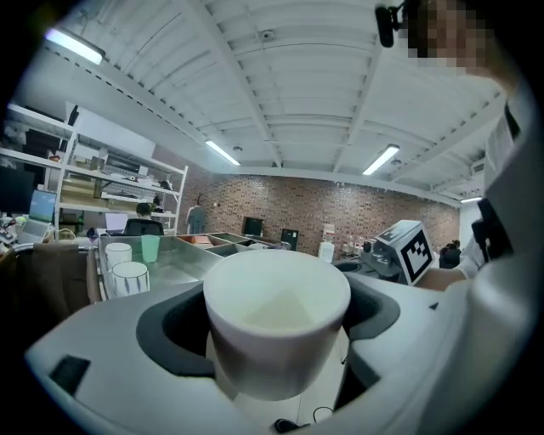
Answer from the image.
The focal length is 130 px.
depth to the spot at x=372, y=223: 2.93 m.
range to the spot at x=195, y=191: 4.18 m.
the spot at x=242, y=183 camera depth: 3.81 m.
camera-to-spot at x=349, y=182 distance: 3.07 m.
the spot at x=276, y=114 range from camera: 1.77 m.
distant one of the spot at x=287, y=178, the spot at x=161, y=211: The spot at x=287, y=178.
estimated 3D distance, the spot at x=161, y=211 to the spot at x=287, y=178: 3.08 m.
